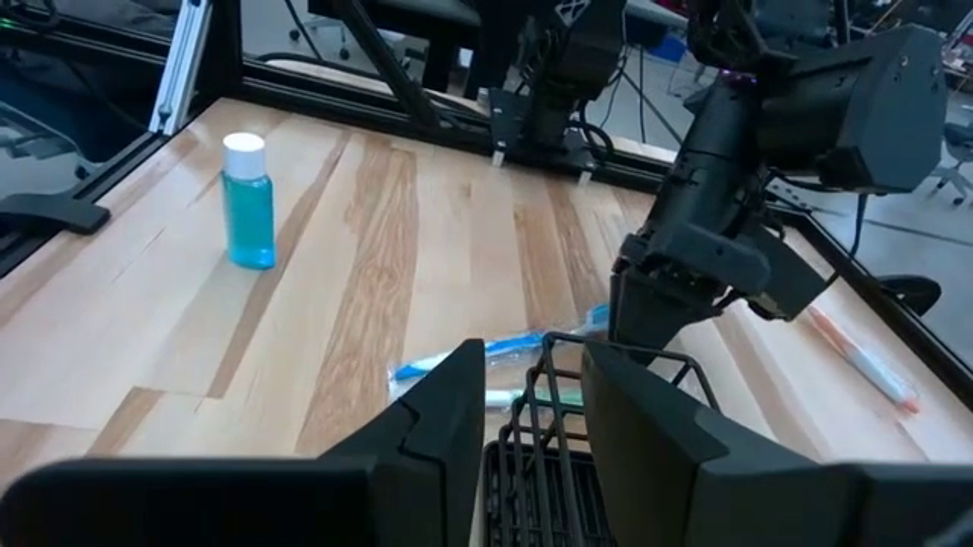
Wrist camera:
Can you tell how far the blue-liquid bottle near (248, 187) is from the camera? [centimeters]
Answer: 30
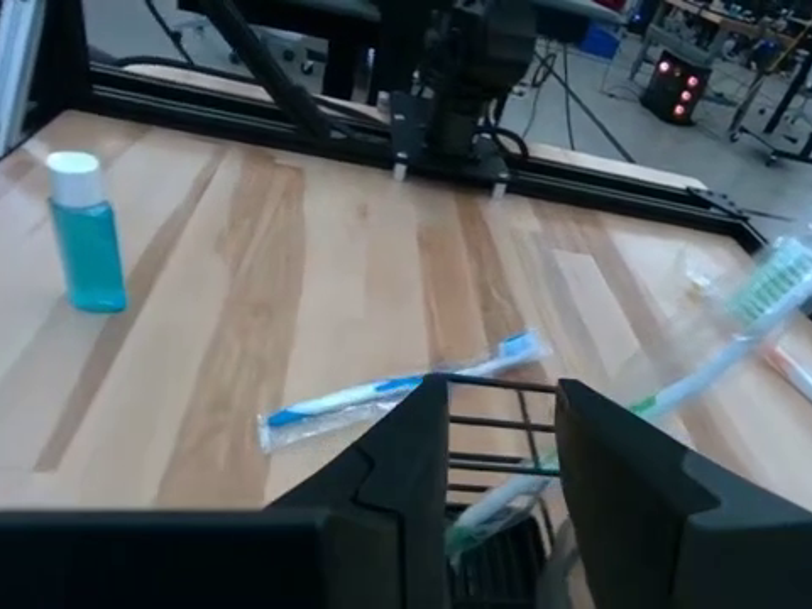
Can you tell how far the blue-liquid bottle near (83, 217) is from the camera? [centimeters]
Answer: 28
